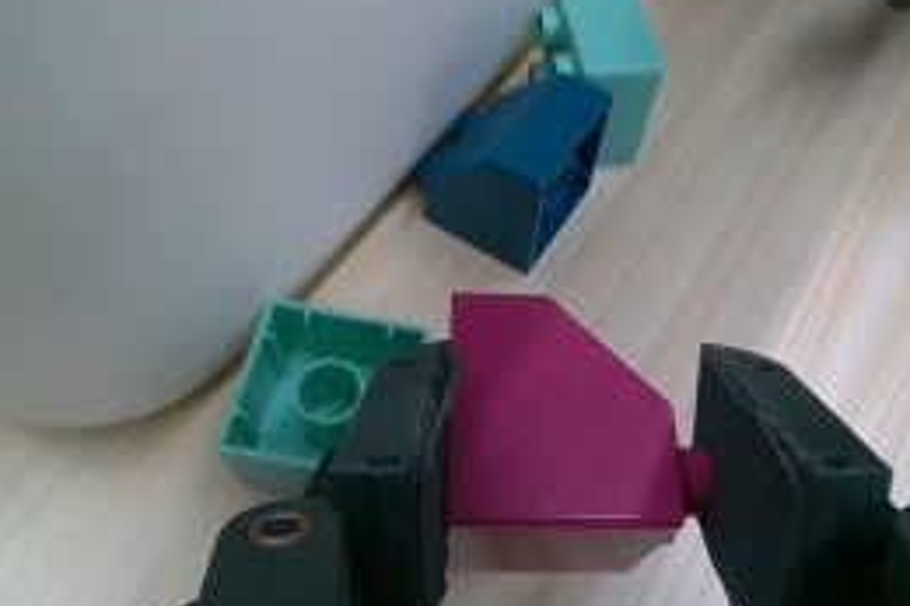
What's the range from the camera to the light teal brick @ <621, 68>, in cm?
Approximately 16.7 cm.
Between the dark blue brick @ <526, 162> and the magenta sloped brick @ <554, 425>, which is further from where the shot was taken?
That would be the dark blue brick.
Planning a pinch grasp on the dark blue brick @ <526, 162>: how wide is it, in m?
Maybe 0.034 m.
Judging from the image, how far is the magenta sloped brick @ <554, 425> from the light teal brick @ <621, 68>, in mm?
About 102 mm.
